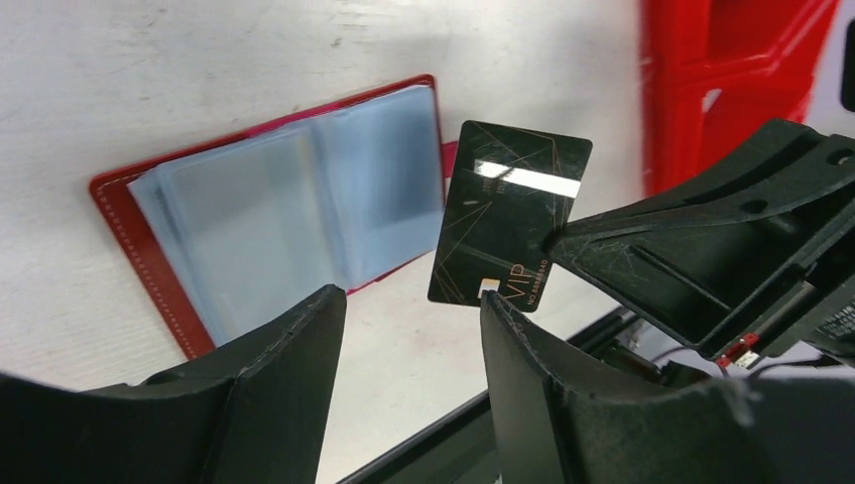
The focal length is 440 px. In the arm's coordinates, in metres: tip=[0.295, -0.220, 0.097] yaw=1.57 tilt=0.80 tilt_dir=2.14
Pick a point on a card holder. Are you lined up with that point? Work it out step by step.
Card holder: at (294, 211)
Where the gripper would land if lowered vertically: (296, 217)
Offset right in the picture ~ 0.000 m
Offset up in the picture ~ 0.003 m
Picture right, in the arm's axes = (cos(yaw), sin(yaw)) = (cos(1.57), sin(1.57)) = (0.001, 1.000)
Picture up, in the arm's axes = (-sin(yaw), cos(yaw)) = (-1.000, 0.001)
Move = offset right * picture right + offset up * picture up = 0.000 * (0.001, 1.000) + 0.003 * (-1.000, 0.001) = (-0.003, 0.000) m
New position = tip + move = (0.295, -0.220) + (-0.003, 0.000) = (0.292, -0.220) m
Distance to move = sqrt((-0.003)**2 + 0.000**2) = 0.003 m
Lined up (within 0.02 m)? 0.003 < 0.02, so yes
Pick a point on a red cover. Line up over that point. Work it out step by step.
Red cover: at (108, 187)
Where the gripper would land if lowered vertically: (296, 217)
Offset right in the picture ~ -0.069 m
Offset up in the picture ~ 0.032 m
Picture right, in the arm's axes = (cos(yaw), sin(yaw)) = (cos(1.57), sin(1.57)) = (0.001, 1.000)
Picture up, in the arm's axes = (-sin(yaw), cos(yaw)) = (-1.000, 0.001)
Move = offset right * picture right + offset up * picture up = -0.069 * (0.001, 1.000) + 0.032 * (-1.000, 0.001) = (-0.032, -0.069) m
New position = tip + move = (0.295, -0.220) + (-0.032, -0.069) = (0.263, -0.289) m
Distance to move = sqrt((-0.032)**2 + (-0.069)**2) = 0.076 m
Already lined up (within 0.02 m)? 0.076 >= 0.02, so no
